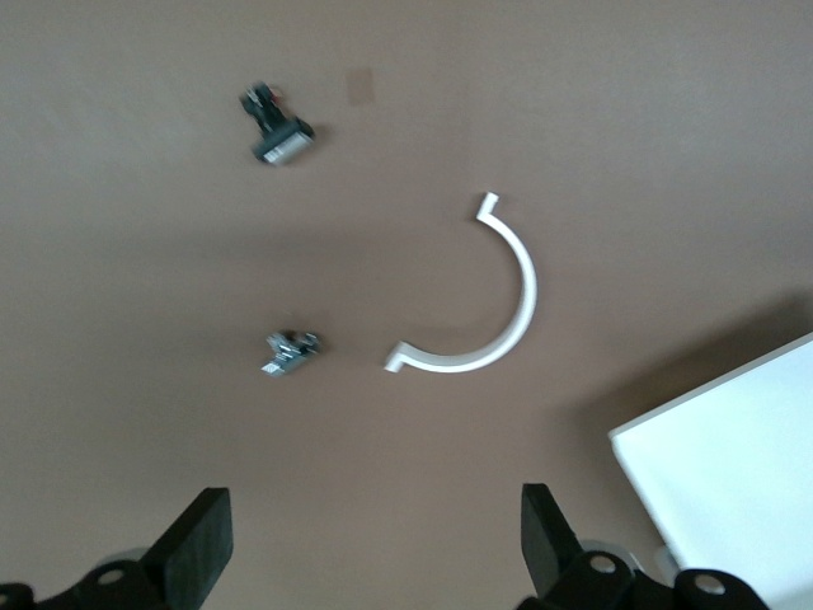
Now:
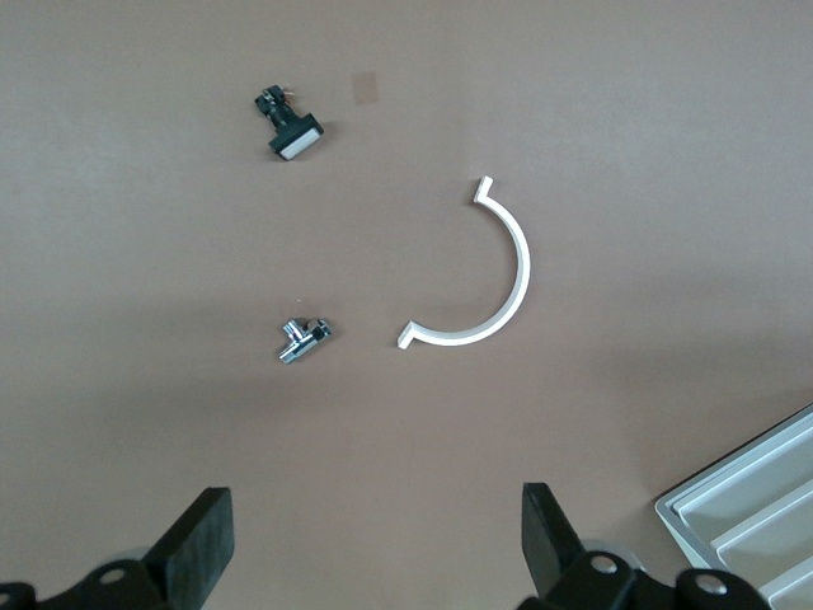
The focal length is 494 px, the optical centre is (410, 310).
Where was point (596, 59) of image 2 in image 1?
[631, 56]
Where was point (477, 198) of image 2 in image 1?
[479, 216]
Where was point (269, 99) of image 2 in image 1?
[256, 101]
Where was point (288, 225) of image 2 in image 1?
[276, 234]
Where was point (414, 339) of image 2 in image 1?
[405, 364]
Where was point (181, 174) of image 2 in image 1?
[166, 176]
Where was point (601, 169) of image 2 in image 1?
[627, 187]
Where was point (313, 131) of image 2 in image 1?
[300, 136]
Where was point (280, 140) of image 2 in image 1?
[266, 144]
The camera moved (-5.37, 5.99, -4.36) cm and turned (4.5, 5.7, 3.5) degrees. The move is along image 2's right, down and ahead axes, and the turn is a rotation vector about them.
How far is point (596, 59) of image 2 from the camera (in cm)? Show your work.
Match in image 1: (631, 56)
Lens distortion: small
Without the rotation = (631, 56) rotated by (-4.5, -5.7, -3.5) degrees = (554, 101)
Shift in x = 554 - 596 = -42 px
Pixels from centre = 554 - 410 = 144 px
Depth = (focal length * move right - pixels from centre * move ahead) / shift = (494 * (-5.37) - 144 * (-4.36)) / (-42) = (-2652.78 - (-627.84)) / (-42) = -2024.94 / (-42) = 48.2 cm
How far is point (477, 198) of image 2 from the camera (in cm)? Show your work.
Match in image 1: (479, 216)
Lens distortion: small
Without the rotation = (479, 216) rotated by (-4.5, -5.7, -3.5) degrees = (424, 254)
Shift in y = 254 - 198 = 56 px
Pixels from centre = 254 - 310 = -56 px
Depth = (focal length * move down - pixels from centre * move ahead) / shift = (494 * 5.99 - (-56) * (-4.36)) / 56 = (2959.06 - 244.16) / 56 = 2714.9 / 56 = 48.5 cm
